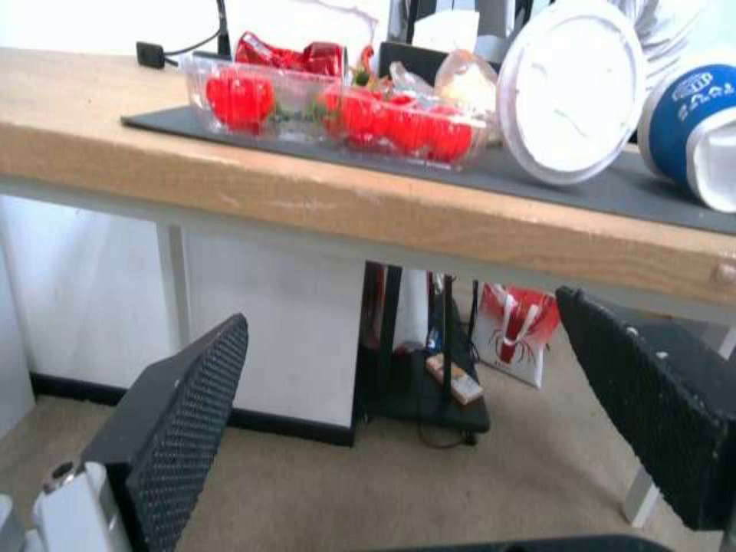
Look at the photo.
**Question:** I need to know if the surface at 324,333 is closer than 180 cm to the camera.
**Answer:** yes

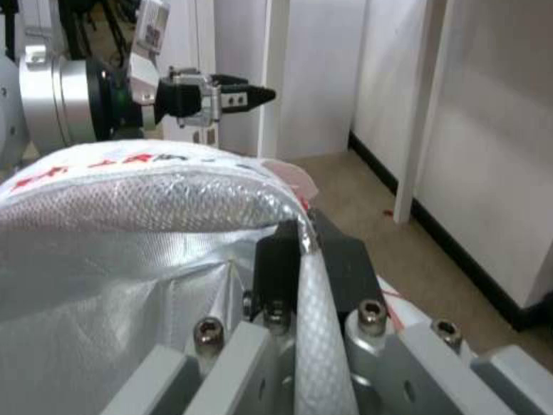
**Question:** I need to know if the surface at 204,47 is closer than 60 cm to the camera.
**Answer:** no

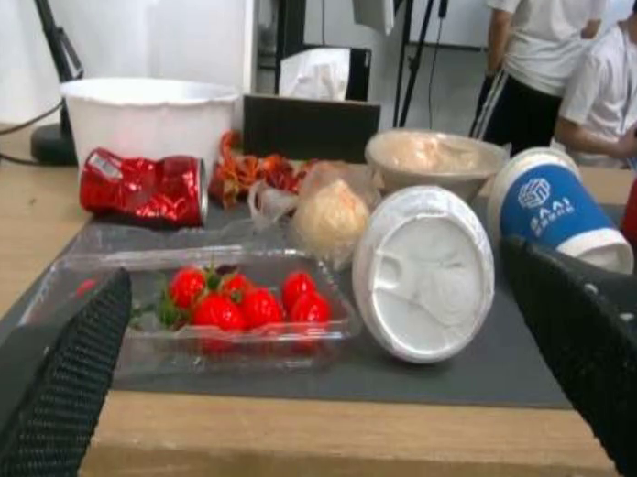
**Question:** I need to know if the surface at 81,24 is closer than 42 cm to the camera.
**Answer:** no

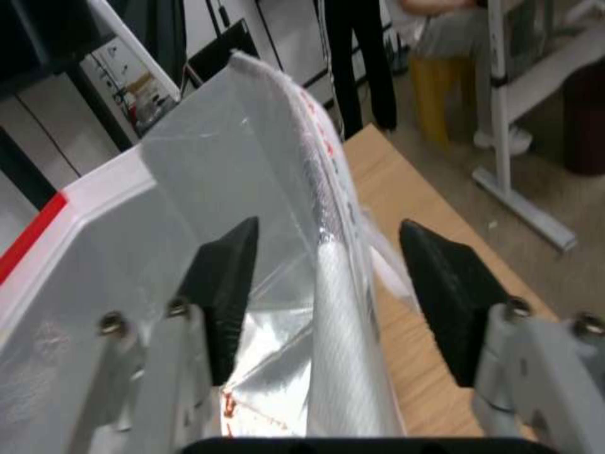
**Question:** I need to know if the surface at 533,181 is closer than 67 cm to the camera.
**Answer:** no

